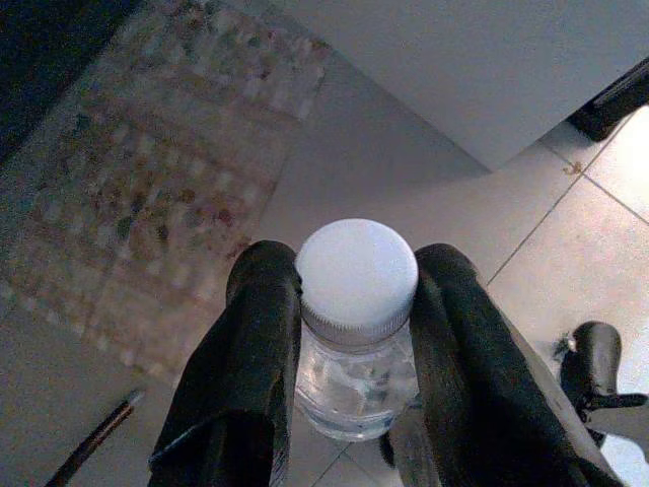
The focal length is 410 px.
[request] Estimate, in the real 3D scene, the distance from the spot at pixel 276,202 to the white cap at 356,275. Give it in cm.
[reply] 59.6
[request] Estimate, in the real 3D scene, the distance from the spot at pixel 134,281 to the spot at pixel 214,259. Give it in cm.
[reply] 14.3
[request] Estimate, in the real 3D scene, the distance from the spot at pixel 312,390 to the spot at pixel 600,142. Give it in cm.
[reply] 69.8
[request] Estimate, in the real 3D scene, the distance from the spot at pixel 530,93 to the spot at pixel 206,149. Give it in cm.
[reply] 49.4
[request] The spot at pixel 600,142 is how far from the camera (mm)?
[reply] 631
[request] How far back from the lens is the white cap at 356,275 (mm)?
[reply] 89
